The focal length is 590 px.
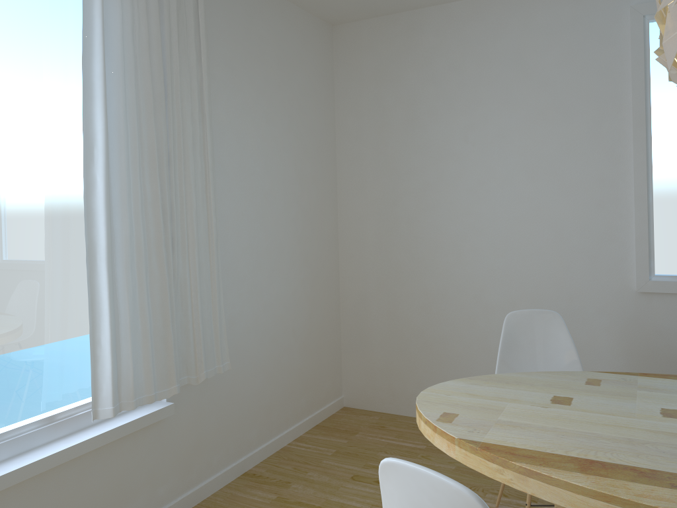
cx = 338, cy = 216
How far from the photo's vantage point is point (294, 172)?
3.66 metres

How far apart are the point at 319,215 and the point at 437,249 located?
2.65 ft

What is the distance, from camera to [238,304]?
10.3ft

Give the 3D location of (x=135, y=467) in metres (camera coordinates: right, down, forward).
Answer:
(-0.87, 1.07, 2.49)

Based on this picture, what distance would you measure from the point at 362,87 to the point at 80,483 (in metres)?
2.87

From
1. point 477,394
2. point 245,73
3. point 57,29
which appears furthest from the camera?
point 245,73

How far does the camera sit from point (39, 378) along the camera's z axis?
222cm

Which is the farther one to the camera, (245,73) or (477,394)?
(245,73)

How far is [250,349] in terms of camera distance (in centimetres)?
322

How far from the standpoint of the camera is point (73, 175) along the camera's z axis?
236 cm

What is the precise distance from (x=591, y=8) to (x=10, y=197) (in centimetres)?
312

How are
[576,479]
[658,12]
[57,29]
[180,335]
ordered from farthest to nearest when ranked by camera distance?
[180,335] → [57,29] → [658,12] → [576,479]

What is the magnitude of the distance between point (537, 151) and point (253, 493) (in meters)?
2.47

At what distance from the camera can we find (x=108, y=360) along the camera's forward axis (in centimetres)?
227

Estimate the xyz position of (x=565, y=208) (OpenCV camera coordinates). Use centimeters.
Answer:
(133, -5, 344)

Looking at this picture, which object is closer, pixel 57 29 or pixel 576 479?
pixel 576 479

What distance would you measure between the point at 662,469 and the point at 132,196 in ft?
6.64

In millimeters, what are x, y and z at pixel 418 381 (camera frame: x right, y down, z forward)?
(530, 1098, 3896)

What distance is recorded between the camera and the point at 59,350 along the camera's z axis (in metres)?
2.29

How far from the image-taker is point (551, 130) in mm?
3469

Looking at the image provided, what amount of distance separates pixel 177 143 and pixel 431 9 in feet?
6.66

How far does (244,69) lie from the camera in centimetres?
322

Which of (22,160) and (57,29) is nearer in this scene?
(22,160)
